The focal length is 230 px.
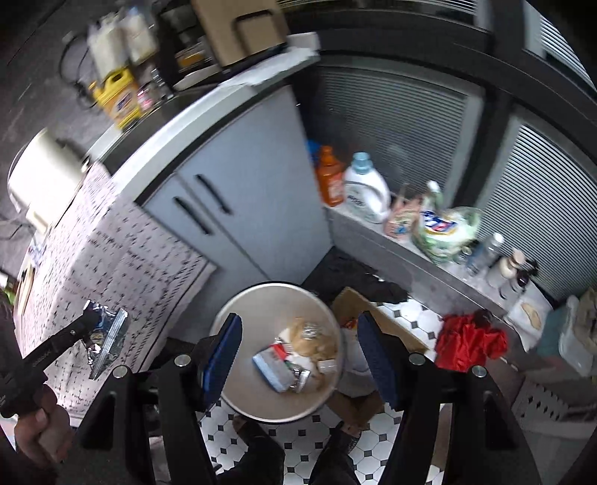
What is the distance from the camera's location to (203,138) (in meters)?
0.360

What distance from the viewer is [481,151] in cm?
36.3

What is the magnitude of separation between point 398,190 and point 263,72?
1.769ft

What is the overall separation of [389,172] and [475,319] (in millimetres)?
616

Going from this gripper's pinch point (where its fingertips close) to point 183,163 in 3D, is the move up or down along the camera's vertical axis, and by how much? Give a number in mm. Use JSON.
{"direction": "up", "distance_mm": 204}

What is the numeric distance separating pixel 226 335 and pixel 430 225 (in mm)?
613

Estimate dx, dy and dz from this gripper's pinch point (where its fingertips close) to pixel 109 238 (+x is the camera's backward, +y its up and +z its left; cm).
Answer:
(-16.1, 6.6, 32.1)

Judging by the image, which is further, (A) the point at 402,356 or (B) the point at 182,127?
(B) the point at 182,127

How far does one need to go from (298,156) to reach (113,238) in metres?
0.495

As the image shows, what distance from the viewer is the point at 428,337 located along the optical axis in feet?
2.820

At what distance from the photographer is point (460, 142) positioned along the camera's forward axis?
0.394 m

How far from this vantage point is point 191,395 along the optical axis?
0.198ft

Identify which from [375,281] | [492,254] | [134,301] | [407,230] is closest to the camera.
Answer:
[134,301]

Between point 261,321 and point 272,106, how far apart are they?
1.572ft

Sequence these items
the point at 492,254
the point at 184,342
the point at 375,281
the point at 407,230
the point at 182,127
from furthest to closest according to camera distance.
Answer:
the point at 375,281
the point at 407,230
the point at 184,342
the point at 492,254
the point at 182,127

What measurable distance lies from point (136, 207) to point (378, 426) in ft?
3.625

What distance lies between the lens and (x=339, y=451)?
0.678 metres

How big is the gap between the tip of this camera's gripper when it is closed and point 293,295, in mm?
274

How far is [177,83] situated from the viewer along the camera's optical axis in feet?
1.036

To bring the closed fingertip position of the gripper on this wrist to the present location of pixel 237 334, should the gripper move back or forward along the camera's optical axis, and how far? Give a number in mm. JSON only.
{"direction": "back", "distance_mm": 23}

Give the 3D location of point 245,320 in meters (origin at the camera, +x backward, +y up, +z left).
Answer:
(-0.437, -0.130, 0.106)

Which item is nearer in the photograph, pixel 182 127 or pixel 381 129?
pixel 182 127

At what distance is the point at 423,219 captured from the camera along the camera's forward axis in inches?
22.35

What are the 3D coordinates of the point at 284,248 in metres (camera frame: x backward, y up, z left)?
(-0.772, 0.024, 0.048)

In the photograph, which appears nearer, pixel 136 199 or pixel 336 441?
pixel 136 199

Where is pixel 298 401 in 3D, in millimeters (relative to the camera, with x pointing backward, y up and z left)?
(-408, -302, 1)

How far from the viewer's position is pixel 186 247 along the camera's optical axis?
1.436ft
